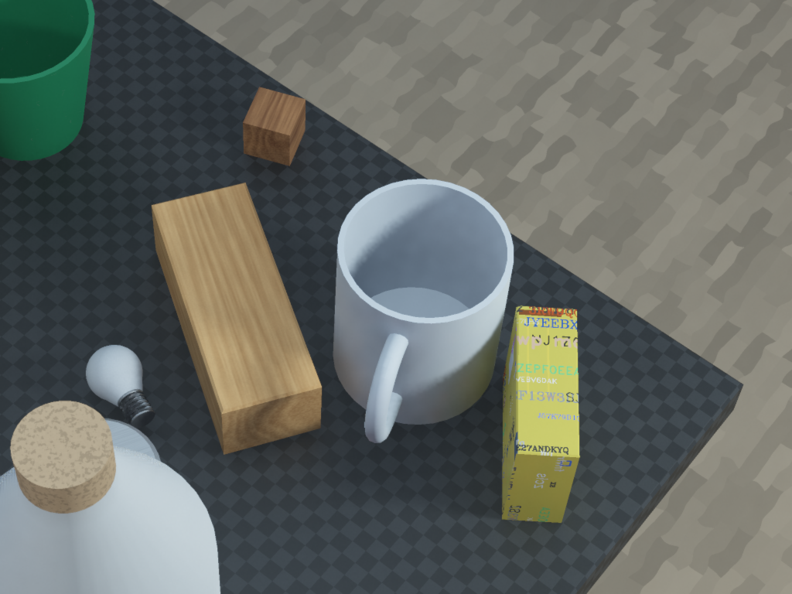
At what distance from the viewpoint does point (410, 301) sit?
3.126 ft

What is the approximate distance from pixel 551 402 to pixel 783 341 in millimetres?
1075

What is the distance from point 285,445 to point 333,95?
1158 mm

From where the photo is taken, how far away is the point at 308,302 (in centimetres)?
95.4

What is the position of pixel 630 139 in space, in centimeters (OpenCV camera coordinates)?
(25.7, -17.2, 201.2)

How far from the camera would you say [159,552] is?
58.5cm

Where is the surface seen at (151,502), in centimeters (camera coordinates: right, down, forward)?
(-7.8, 6.5, 58.5)

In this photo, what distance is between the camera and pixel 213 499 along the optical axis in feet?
2.913

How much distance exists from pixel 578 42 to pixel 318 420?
1259mm

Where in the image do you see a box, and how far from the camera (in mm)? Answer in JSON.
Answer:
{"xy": [540, 414], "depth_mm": 846}

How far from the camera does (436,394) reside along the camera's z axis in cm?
89.4

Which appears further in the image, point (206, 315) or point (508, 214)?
point (508, 214)

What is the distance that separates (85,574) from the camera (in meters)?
0.569

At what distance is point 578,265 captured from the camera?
6.281 ft

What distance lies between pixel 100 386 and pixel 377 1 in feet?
4.182

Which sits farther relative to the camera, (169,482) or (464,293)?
(464,293)

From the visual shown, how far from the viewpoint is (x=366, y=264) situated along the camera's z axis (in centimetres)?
92.2
